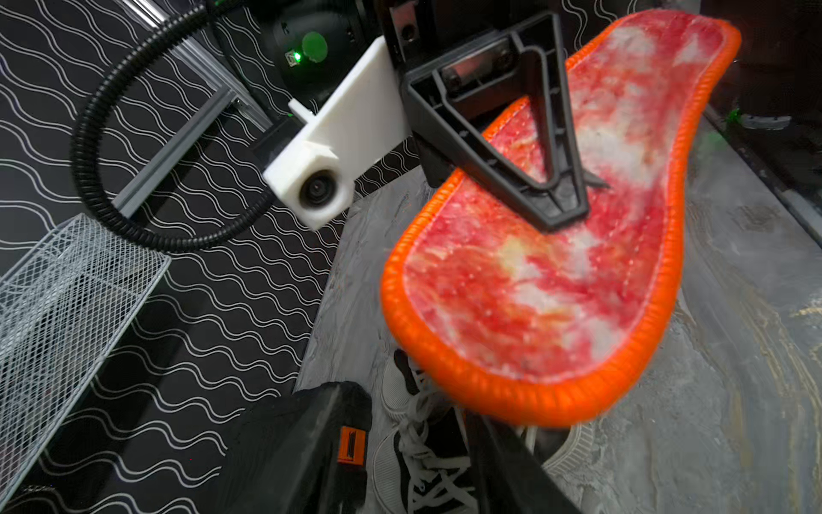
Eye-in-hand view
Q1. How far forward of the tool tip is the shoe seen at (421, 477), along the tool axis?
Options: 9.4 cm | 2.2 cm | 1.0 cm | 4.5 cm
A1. 9.4 cm

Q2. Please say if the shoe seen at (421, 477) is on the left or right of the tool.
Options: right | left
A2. right

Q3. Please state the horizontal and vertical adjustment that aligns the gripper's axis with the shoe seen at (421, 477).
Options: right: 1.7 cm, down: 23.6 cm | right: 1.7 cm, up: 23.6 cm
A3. right: 1.7 cm, down: 23.6 cm

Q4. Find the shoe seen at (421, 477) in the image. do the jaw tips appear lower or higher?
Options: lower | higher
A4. higher

